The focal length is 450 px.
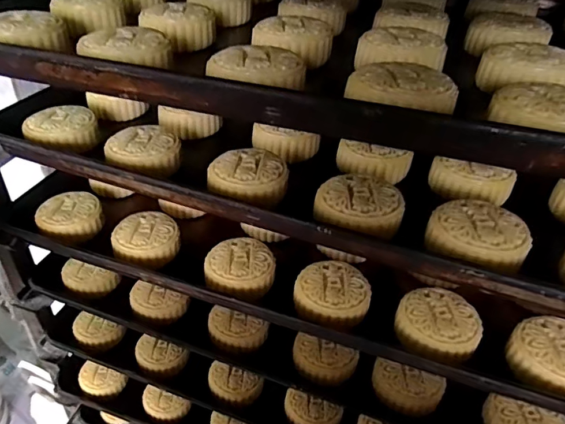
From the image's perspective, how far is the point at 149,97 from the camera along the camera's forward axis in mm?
292

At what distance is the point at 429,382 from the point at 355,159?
0.223 meters

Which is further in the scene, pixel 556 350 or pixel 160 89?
pixel 556 350

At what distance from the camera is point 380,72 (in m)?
0.283

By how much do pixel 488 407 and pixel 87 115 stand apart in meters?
0.473

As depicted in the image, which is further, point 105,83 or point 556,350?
point 556,350

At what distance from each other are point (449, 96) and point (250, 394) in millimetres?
403

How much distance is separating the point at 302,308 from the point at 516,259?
0.558 ft

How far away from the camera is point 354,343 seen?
1.208 ft

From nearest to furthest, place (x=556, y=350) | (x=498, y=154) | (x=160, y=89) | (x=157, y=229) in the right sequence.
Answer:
(x=498, y=154) < (x=160, y=89) < (x=556, y=350) < (x=157, y=229)

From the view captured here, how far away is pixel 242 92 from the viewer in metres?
0.265

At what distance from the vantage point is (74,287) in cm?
50.7

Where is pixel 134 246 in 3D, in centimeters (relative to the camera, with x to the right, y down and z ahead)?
(-14.4, 3.3, 42.8)

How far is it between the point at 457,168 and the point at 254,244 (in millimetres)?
194

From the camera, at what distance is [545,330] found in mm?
381

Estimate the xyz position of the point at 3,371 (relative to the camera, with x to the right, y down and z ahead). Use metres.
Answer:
(-0.992, 0.566, 1.538)

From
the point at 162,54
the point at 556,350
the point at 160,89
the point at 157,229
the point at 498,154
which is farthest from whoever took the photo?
the point at 157,229

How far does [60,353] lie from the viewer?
57.8 centimetres

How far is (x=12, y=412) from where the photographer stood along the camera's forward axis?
1.399 metres

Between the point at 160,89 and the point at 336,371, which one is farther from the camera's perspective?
the point at 336,371

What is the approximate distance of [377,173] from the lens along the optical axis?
407mm

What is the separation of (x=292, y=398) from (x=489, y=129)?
0.397 metres

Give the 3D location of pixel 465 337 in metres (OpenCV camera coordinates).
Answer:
(0.146, 0.100, 0.374)
